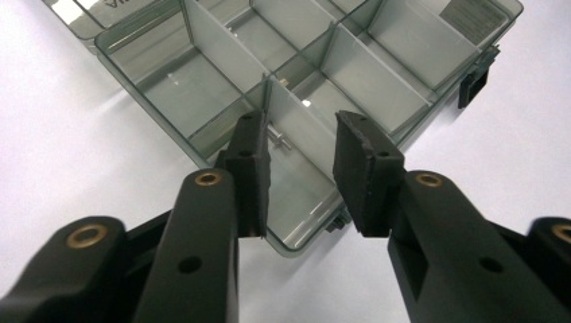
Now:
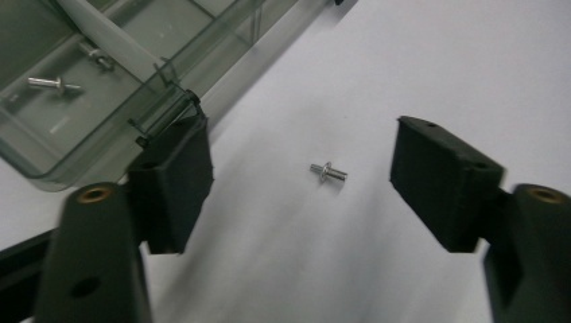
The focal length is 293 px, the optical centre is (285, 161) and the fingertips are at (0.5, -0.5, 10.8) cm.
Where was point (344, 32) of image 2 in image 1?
[460, 129]
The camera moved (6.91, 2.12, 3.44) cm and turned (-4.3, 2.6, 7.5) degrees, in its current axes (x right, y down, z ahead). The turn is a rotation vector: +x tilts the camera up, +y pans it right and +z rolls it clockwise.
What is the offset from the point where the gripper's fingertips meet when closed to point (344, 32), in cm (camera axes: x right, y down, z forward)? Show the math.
Match in image 1: (460, 129)
Lens distortion: small
Corrected for the turn = (460, 129) rotated by (4.3, -2.6, -7.5) degrees = (438, 86)
Shift in x = 438 - 344 = 94 px
Pixels from centre = 438 - 285 = 153 px
Depth = (focal length · move right - pixels from centre · move ahead) / shift = (293 · 6.91 - 153 · 3.44) / 94 = (2024.63 - 526.32) / 94 = 1498.31 / 94 = 15.9 cm
Right of the camera = (x - centre x) · depth / focal length = (344 - 285) · 15.9 / 293 = 3.2 cm
Down from the camera = (y - centre y) · depth / focal length = (32 - 161) · 15.9 / 293 = -7.0 cm
Offset = (right, down, depth) - fingertips = (3.2, -7.0, 15.9) - (0.5, -0.5, 10.8) = (2.7, -6.5, 5.1) cm
Between the fingers? no
